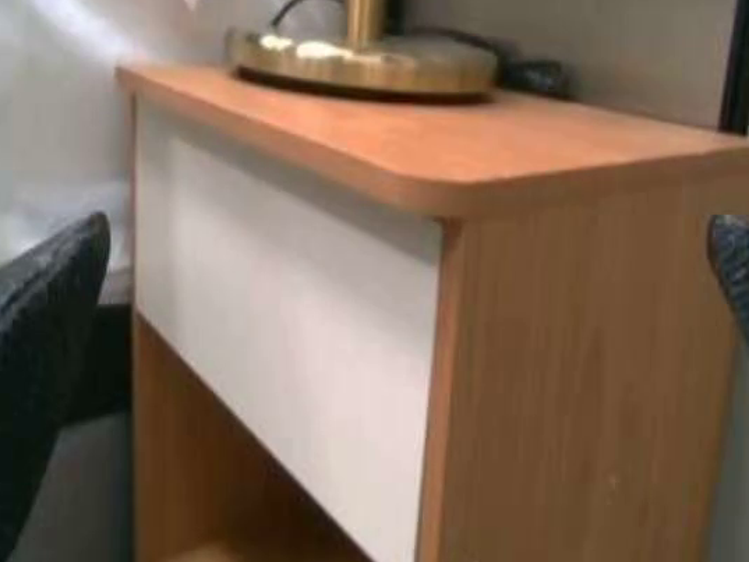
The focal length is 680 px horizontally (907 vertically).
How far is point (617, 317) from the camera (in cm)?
36.6
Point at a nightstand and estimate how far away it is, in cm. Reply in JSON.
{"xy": [460, 282], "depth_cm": 28.2}
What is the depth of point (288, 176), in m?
0.381
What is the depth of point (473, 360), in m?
0.296
